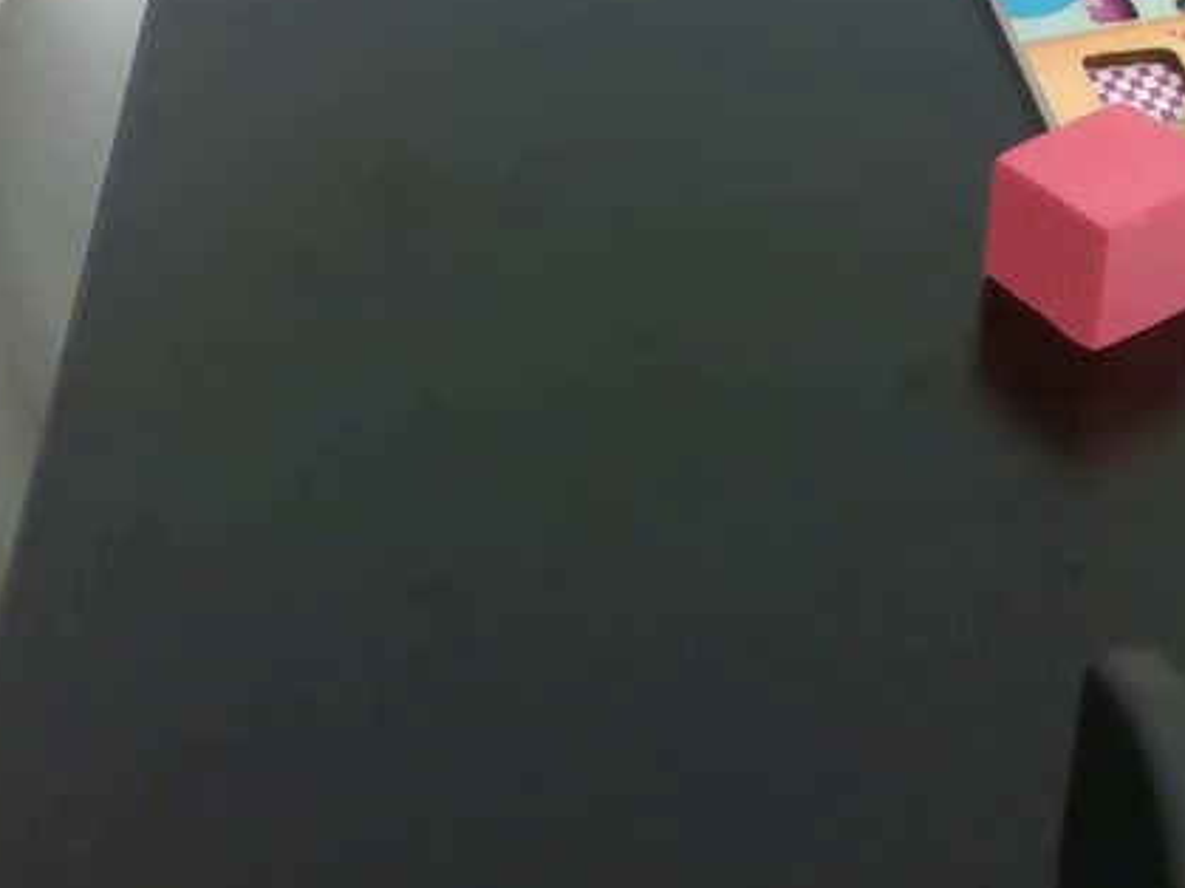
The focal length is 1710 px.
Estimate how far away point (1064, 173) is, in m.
0.392
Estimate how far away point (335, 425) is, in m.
0.398
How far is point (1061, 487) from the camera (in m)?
0.365
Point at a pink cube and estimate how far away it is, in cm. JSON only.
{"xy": [1112, 207], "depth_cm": 38.0}
